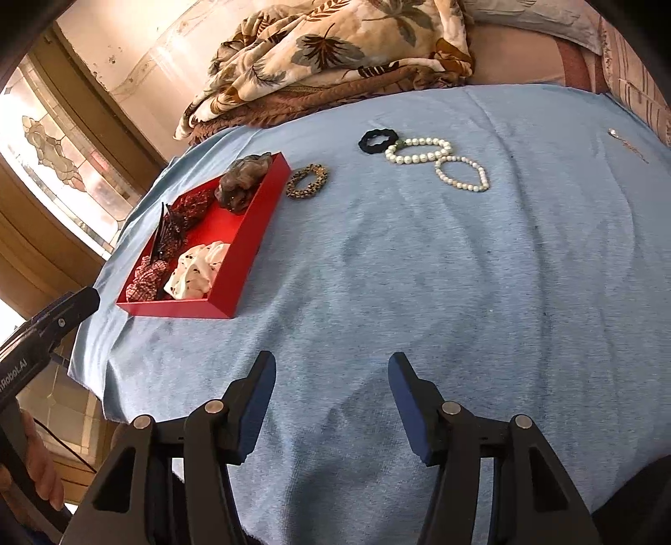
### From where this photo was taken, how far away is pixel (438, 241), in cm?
18.6 cm.

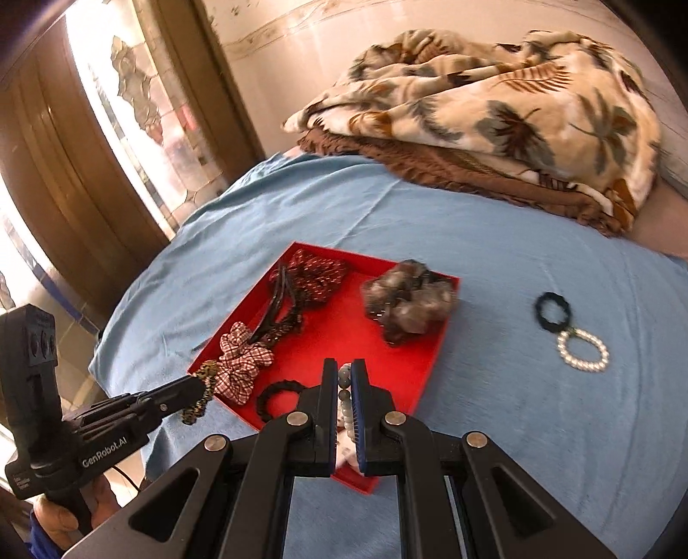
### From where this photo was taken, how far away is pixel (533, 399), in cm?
19.3 cm.

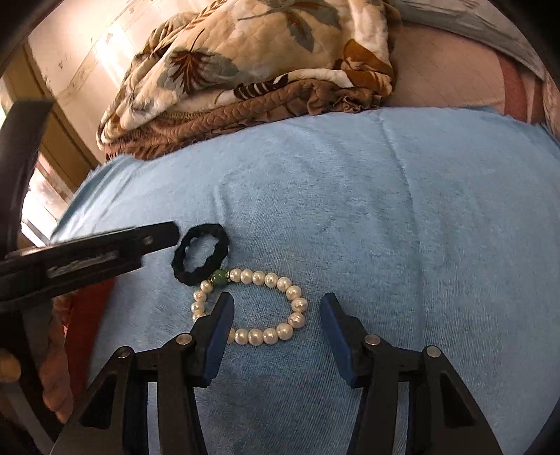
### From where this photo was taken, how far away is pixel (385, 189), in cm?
14.9 cm.

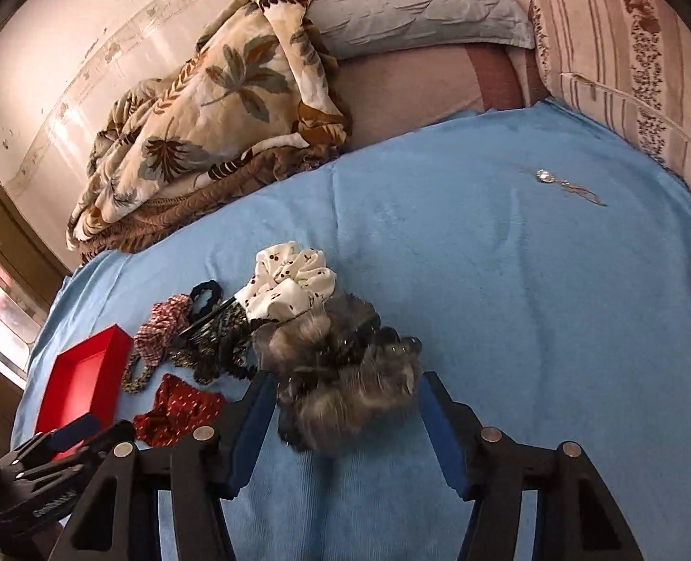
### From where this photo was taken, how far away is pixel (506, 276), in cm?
19.6 cm.

